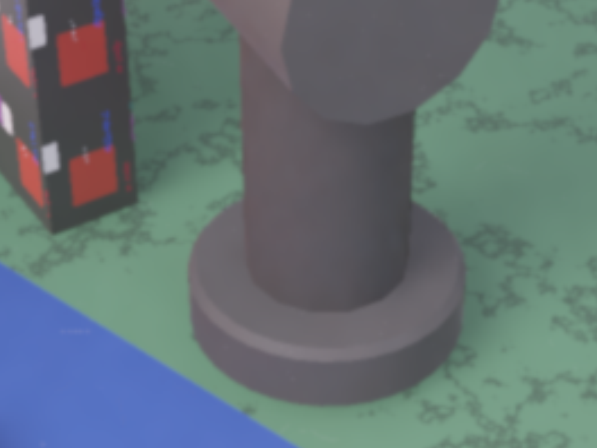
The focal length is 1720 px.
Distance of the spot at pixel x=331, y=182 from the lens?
Around 71.7 centimeters.
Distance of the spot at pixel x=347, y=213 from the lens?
Around 72.8 centimeters.
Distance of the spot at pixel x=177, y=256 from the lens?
Around 84.6 centimeters.
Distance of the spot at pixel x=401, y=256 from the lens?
Around 76.8 centimeters.
